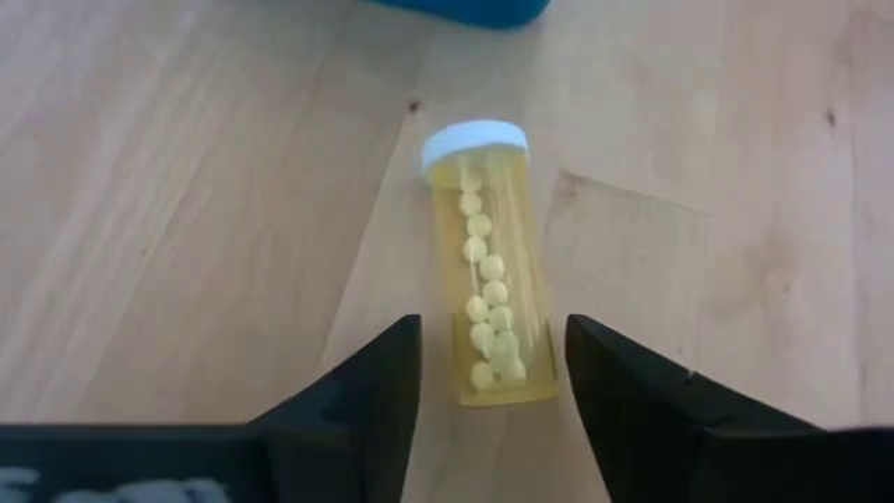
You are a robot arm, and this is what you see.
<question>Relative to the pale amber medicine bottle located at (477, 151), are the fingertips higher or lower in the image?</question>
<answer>Lower.</answer>
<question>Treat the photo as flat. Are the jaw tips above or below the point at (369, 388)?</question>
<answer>Above.</answer>
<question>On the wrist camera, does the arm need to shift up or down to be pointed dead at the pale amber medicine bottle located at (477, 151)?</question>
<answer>Up.</answer>
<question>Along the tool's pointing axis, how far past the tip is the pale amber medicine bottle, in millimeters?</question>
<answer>13 mm.</answer>
